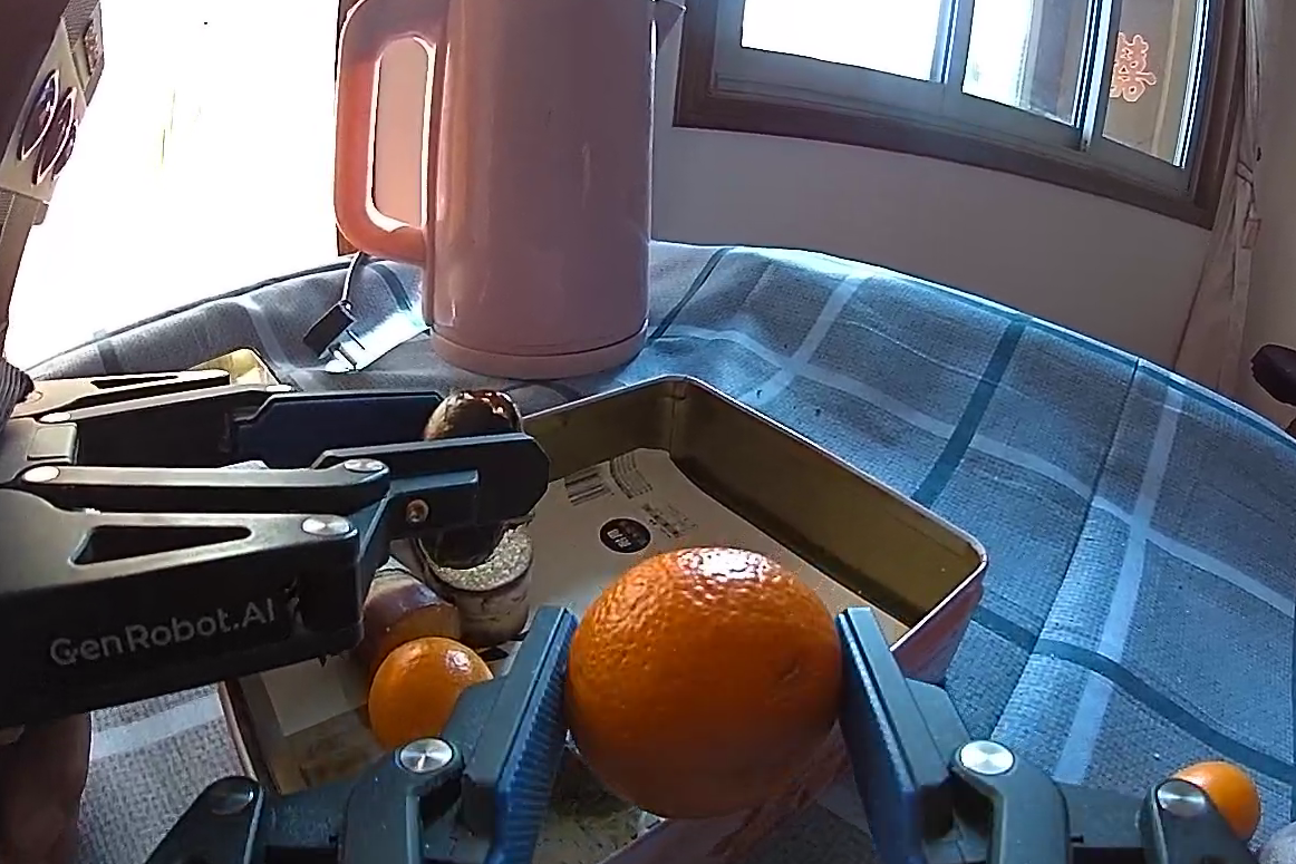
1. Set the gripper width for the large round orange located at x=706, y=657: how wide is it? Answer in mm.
roughly 42 millimeters
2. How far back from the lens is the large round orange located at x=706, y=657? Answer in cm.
roughly 9 centimeters
